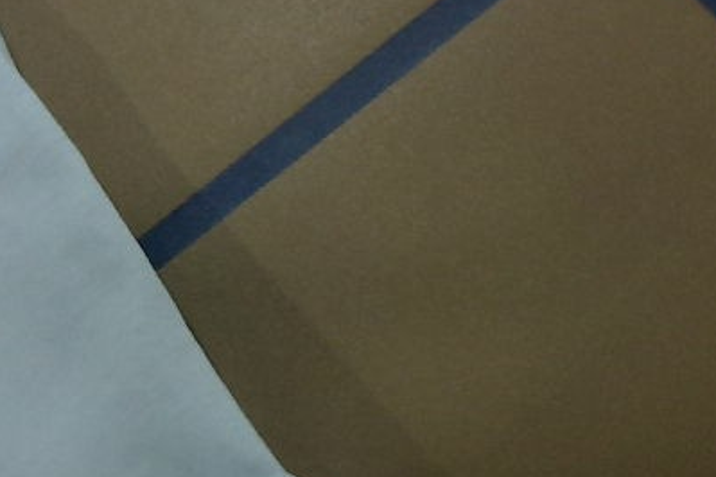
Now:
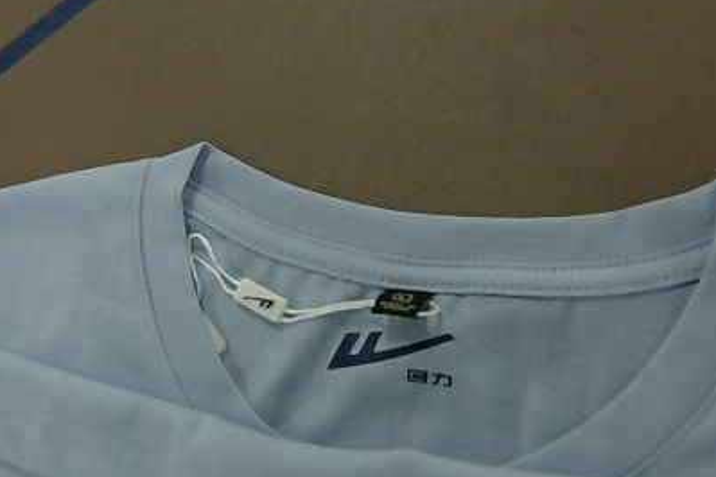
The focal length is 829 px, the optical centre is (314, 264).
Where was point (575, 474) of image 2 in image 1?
out of view
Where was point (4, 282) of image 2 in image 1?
out of view
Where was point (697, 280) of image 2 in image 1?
out of view
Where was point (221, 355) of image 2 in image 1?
out of view
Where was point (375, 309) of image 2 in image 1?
out of view
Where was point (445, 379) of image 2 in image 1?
out of view
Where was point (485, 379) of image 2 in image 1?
out of view
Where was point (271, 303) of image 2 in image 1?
out of view
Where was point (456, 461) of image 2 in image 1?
out of view
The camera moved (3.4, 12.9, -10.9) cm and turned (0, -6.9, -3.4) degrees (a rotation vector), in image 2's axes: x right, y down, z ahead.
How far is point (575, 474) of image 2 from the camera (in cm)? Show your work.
Match in image 1: out of view, so can't triangulate
Estimated depth ≈ 22.5 cm
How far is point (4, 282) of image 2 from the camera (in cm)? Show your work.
Match in image 1: out of view, so can't triangulate
Estimated depth ≈ 29.9 cm
